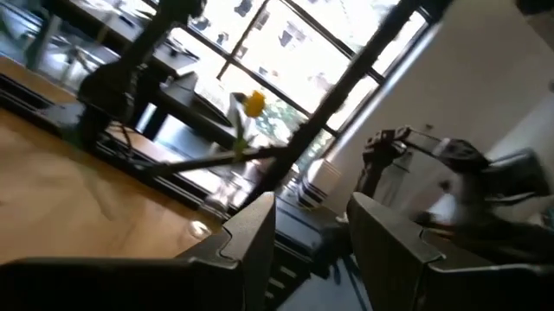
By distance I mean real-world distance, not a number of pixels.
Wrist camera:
Question: The point at (x=175, y=65) from the point at (x=55, y=110), distance?
Answer: 15.1 inches.

Question: I want to know how far the point at (x=265, y=161) is from the camera.
Answer: 23.1 inches.

Question: Could you estimate how much farther the point at (x=332, y=166) is from the camera than the point at (x=402, y=78)?
Answer: 15.5 inches.

Question: Tell me whether the point at (x=55, y=110) is closer to the camera than the point at (x=175, y=65). (yes/no)
Answer: Yes.

Question: I'd like the distance from the camera to the point at (x=113, y=149).
Answer: 22.9 inches.

Question: Depth reading at the point at (x=177, y=236)?
Answer: 21.0 inches.

